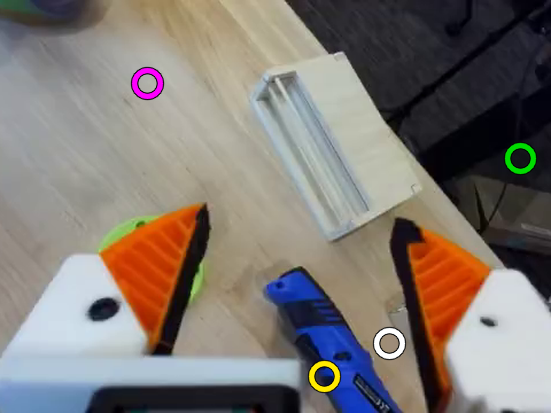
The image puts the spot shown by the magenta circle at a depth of four hundred twenty-nine millimetres.
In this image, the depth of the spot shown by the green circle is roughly two thousand ninety-nine millimetres.
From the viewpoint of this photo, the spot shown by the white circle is four hundred thirty-eight millimetres away.
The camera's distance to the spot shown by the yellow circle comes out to three hundred seventy-four millimetres.
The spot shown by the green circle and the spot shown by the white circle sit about two thousand fifty millimetres from each other.
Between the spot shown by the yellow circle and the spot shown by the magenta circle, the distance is three hundred thirty-one millimetres.
